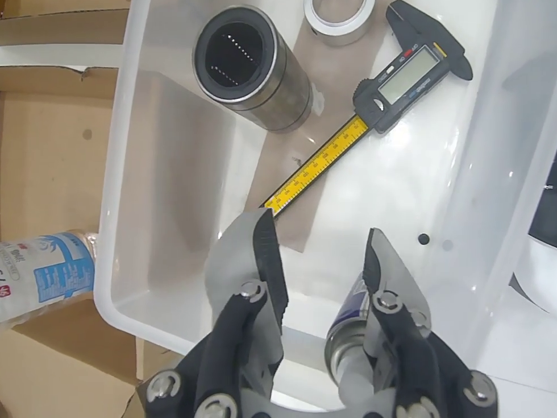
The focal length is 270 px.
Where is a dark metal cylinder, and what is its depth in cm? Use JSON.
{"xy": [245, 67], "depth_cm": 14.7}
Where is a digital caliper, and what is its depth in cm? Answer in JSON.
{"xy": [432, 53], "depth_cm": 17.0}
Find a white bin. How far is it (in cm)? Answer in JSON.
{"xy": [462, 168], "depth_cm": 18.9}
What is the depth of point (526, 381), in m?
0.87
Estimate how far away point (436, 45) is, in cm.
17.3
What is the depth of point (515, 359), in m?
0.87
